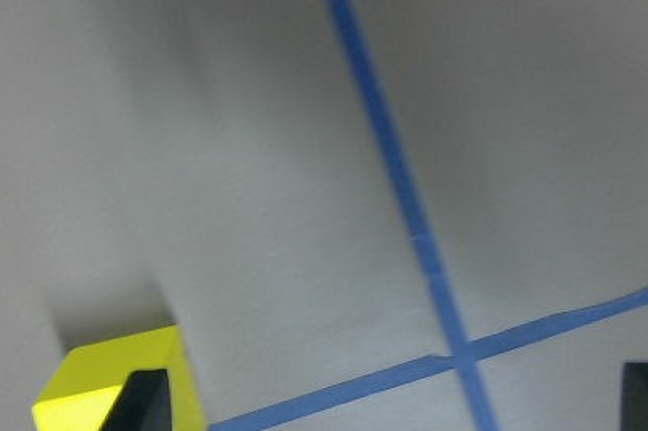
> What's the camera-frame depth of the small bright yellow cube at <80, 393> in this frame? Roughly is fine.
28 cm
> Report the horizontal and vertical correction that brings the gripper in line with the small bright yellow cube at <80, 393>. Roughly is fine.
11 cm to the left, 6 cm down
